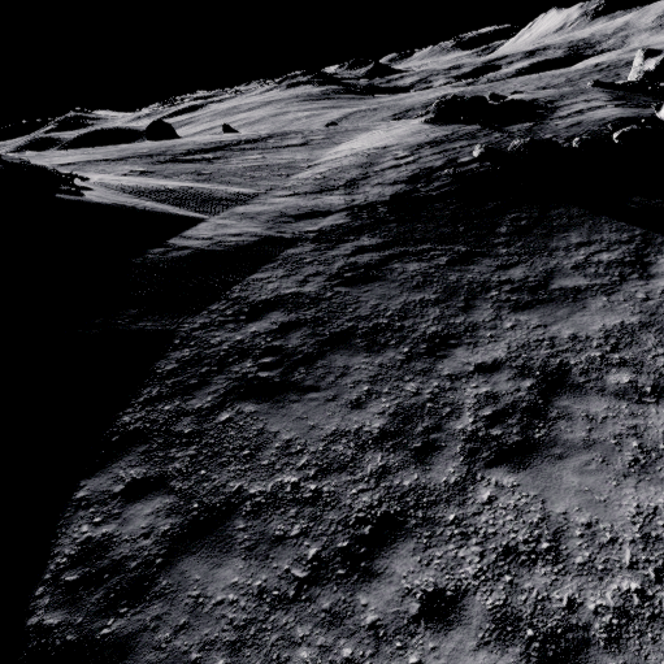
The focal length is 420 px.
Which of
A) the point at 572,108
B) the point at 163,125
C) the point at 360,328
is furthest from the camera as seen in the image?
the point at 163,125

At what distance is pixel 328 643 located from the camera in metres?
4.48

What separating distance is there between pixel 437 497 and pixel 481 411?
1771 millimetres

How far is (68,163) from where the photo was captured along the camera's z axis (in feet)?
82.3

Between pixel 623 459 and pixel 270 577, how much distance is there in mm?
4881

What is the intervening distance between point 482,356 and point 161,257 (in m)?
8.85

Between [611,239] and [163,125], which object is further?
[163,125]

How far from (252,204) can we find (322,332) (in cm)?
950

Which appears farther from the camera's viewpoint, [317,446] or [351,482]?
[317,446]

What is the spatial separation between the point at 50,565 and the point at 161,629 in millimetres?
1704

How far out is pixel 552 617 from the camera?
14.2ft

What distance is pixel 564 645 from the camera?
4149 mm

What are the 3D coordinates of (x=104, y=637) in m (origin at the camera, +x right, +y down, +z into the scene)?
(-2.32, 3.13, 4.76)

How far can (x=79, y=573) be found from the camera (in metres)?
5.29

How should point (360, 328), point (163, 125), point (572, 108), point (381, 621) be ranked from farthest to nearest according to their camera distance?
point (163, 125) → point (572, 108) → point (360, 328) → point (381, 621)

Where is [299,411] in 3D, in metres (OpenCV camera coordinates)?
(-0.51, 1.29, 7.10)

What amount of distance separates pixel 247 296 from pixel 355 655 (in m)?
7.57

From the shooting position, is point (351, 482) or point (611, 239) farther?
point (611, 239)

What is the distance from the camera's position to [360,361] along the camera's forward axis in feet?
26.3

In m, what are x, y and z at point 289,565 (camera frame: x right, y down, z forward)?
(-0.48, 2.70, 5.12)

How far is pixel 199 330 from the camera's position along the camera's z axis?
9.25 m

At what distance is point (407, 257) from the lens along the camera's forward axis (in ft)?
37.6

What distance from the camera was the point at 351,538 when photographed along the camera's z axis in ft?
17.4
